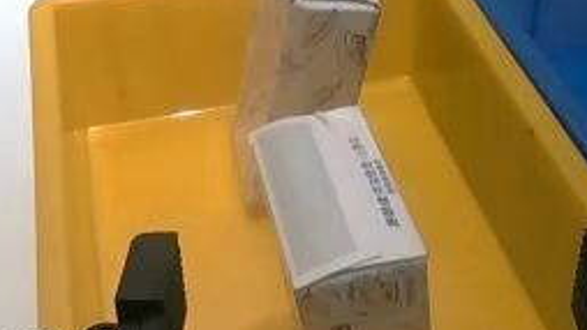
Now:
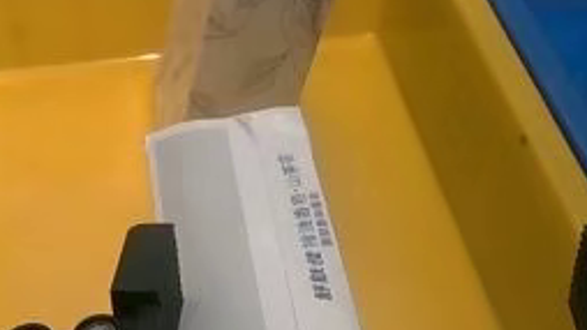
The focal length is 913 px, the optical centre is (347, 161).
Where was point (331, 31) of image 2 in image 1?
[374, 70]
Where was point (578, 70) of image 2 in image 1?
[584, 94]
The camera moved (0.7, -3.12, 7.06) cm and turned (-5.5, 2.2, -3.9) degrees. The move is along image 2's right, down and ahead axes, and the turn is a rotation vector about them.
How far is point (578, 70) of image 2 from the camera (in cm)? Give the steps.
Match in image 1: (584, 94)
Lens distortion: small
With the camera's turn undone = (584, 94) rotated by (5.5, -2.2, 3.9) degrees = (556, 21)
Parallax in y = 21 - 70 = -49 px
Pixels from centre = 21 - 161 = -140 px
Depth = (focal length × move down - pixels from centre × move ahead) / parallax = (913 × (-3.12) - (-140) × 7.06) / (-49) = (-2848.56 - (-988.4)) / (-49) = -1860.16 / (-49) = 38.0 cm
